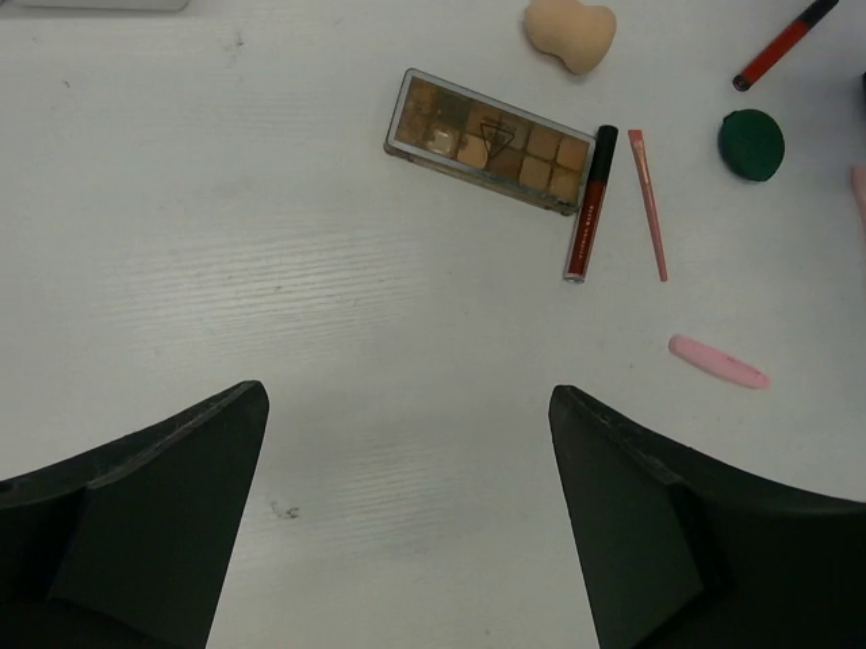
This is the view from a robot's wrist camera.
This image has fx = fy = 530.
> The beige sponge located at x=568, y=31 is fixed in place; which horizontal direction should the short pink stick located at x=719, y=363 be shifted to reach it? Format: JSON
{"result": "left"}
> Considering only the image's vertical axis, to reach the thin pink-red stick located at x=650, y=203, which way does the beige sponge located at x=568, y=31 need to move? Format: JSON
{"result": "down"}
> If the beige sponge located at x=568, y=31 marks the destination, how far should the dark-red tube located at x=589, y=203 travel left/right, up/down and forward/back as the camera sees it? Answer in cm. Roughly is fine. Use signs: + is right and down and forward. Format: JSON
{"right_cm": -2, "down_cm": -10, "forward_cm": -2}
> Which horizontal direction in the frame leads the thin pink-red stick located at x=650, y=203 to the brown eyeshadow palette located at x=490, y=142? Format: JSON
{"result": "left"}
